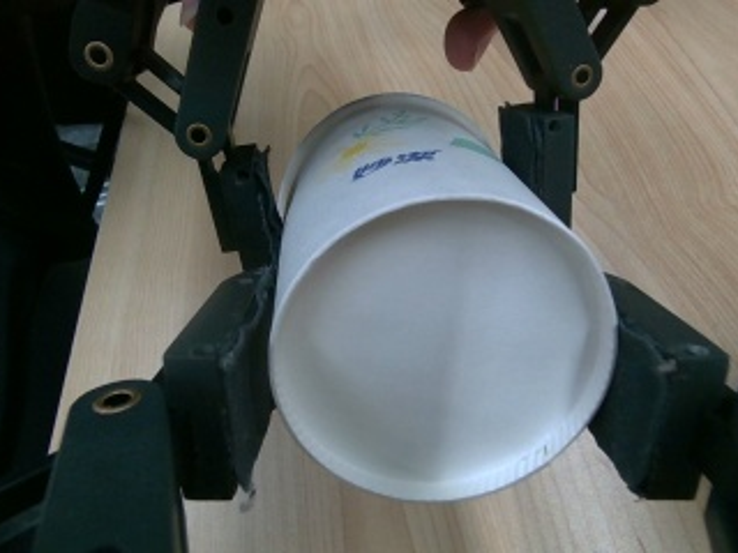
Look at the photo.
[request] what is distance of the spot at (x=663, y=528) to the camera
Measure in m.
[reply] 0.152 meters.
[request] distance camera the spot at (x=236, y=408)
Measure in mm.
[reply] 70 millimeters.
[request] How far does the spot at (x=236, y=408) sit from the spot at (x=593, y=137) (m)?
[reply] 0.244 meters.
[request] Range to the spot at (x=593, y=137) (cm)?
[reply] 25.3 centimeters.
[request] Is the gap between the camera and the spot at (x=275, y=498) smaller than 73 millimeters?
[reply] No.
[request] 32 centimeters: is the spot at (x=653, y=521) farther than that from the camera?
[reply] No.
